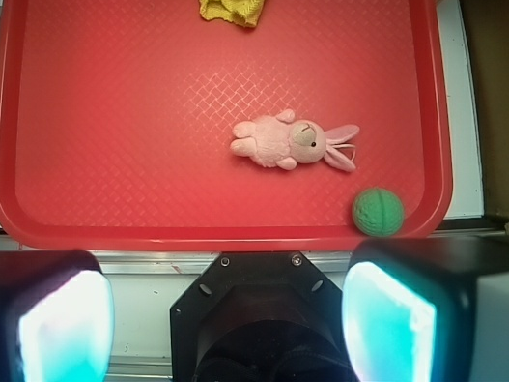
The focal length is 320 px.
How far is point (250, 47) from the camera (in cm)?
29.6
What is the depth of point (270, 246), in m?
0.266
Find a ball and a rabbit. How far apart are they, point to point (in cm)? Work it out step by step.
Ball: at (377, 210), depth ≈ 25.7 cm
Rabbit: at (289, 142), depth ≈ 26.0 cm
Offset in the image plane ≈ 9.1 cm
Depth offset = 26.0 − 25.7 = 0.3 cm
Total distance = √(offset in the image plane² + depth offset²) = √(9.1² + 0.3²) = 9.1 cm
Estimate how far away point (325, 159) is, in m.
0.277
